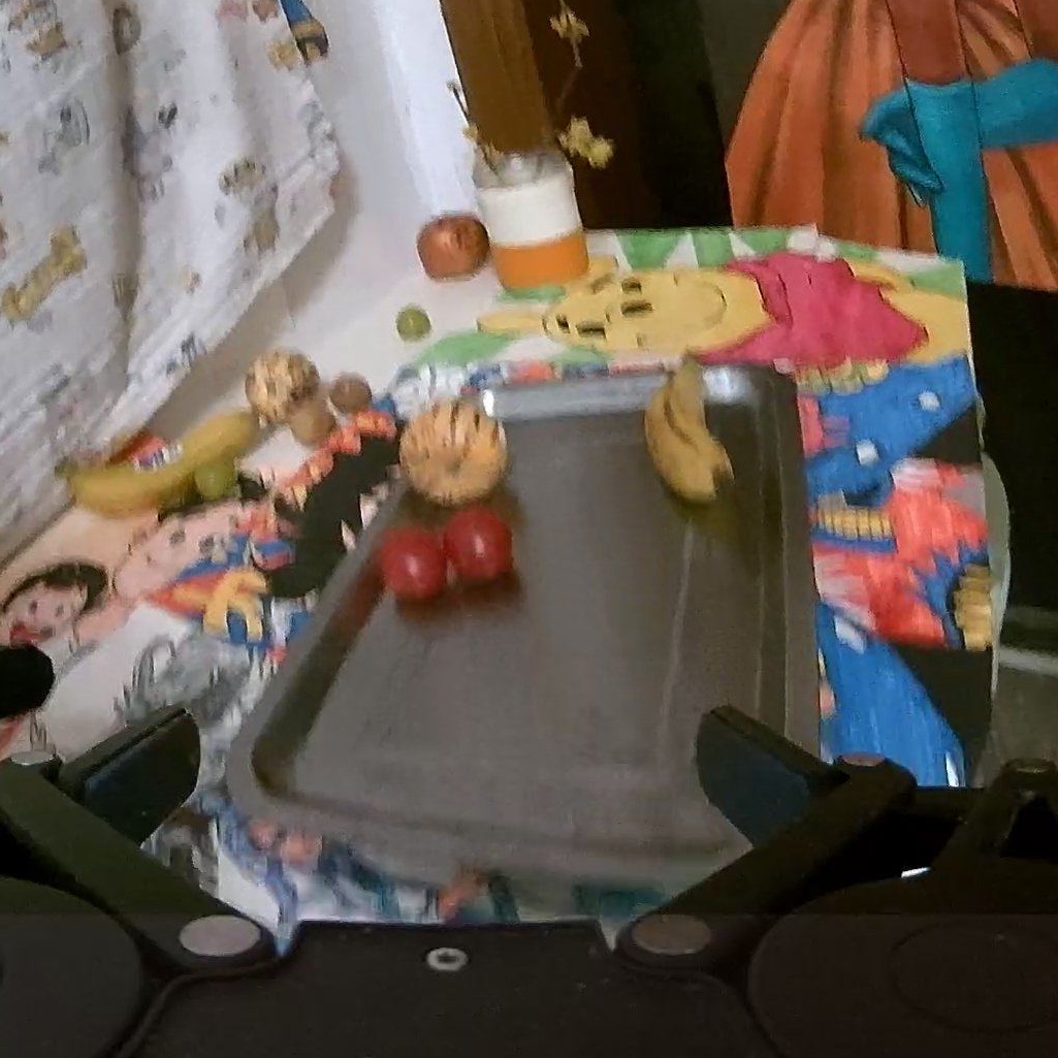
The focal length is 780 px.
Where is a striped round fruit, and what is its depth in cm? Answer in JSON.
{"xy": [452, 449], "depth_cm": 37.1}
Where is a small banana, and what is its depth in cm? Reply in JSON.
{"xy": [685, 438], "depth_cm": 33.4}
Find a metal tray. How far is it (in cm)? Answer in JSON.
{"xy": [544, 747], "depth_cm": 26.2}
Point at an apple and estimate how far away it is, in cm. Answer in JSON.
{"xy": [452, 243], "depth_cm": 67.0}
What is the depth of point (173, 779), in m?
0.107
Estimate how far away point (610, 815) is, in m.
0.230
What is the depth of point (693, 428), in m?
0.340
